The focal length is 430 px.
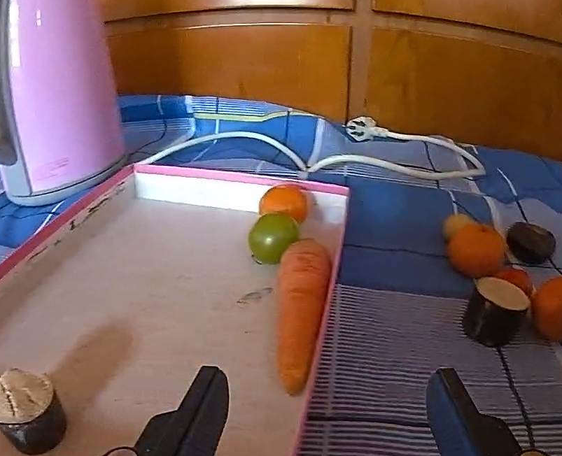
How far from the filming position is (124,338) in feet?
0.696

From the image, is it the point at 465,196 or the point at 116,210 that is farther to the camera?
the point at 465,196

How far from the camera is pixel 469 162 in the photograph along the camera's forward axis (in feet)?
1.480

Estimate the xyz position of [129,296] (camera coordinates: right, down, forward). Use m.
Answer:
(-0.091, 0.039, 0.243)

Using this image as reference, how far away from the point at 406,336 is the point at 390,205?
0.152m

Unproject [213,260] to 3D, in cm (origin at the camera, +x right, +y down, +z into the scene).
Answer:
(-4.4, 2.1, 27.8)

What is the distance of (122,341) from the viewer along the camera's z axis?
0.210 m

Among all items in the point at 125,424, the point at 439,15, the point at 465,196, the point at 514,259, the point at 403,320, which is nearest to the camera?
the point at 125,424

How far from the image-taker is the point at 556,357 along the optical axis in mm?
200

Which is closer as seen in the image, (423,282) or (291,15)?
(423,282)

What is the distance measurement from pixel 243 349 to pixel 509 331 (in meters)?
0.144

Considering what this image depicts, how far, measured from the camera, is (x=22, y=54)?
1.004ft

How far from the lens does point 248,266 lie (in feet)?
0.895

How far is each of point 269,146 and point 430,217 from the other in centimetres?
21.7

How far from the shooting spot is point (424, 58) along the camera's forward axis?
1.601ft

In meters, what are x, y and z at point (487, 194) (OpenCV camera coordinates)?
(0.201, -0.035, 0.388)

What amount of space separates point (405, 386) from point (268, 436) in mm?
71

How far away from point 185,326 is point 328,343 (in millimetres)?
77

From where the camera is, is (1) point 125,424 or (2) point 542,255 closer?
(1) point 125,424

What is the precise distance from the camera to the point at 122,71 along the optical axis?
54.0cm

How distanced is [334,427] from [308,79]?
1.467 feet

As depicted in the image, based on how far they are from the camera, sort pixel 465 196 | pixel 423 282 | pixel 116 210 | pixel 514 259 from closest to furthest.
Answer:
pixel 423 282 < pixel 514 259 < pixel 116 210 < pixel 465 196

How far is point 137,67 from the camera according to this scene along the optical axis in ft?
1.759
